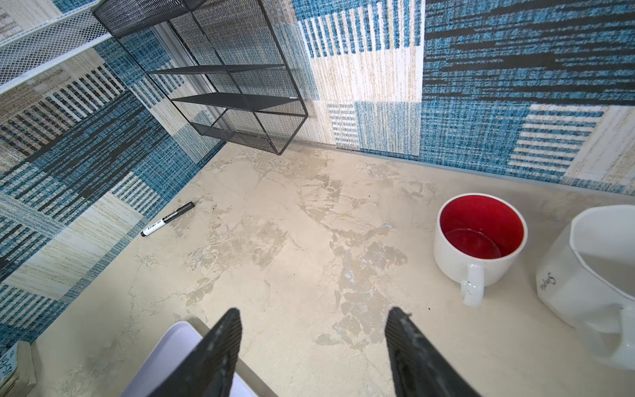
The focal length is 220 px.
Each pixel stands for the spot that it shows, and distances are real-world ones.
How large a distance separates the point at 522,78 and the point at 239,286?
513 mm

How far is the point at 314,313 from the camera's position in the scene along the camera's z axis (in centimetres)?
33.2

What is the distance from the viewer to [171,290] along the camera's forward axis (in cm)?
44.7

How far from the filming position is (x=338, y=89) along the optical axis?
45.4 centimetres

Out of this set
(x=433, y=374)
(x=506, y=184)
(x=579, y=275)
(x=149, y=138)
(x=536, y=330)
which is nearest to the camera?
(x=433, y=374)

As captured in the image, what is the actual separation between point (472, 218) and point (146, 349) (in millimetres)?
559

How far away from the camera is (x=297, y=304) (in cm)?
34.8

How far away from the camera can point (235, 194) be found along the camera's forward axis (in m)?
0.565

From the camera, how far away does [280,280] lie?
38.2cm

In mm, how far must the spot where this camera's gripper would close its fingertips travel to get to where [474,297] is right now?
228

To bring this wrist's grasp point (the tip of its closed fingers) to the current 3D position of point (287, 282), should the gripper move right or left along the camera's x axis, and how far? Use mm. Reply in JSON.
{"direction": "left", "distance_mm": 44}

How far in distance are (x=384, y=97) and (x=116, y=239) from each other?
30.20 inches

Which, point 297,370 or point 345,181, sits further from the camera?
point 345,181

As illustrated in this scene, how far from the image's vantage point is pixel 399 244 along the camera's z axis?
35.3cm

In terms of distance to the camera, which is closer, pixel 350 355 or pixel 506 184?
pixel 350 355

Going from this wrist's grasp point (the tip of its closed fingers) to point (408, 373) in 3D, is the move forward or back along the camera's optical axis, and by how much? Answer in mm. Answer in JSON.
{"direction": "back", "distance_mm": 17}

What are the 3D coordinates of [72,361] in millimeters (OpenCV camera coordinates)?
(-457, 294, 422)

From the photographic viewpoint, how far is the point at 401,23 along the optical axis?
1.048ft

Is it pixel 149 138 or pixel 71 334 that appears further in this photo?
pixel 149 138

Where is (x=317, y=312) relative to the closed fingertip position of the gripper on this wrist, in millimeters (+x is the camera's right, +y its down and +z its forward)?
(7, 112, 238)

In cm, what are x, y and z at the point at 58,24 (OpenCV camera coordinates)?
(-50.7, -31.7, 44.2)

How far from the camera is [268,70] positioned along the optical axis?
0.513 meters

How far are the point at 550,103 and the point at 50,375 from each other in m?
0.922

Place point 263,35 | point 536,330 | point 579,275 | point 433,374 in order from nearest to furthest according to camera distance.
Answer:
point 433,374, point 579,275, point 536,330, point 263,35

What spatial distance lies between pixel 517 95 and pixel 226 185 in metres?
0.600

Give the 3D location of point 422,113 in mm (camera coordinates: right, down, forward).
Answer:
(192, -135, 395)

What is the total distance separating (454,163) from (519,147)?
0.094m
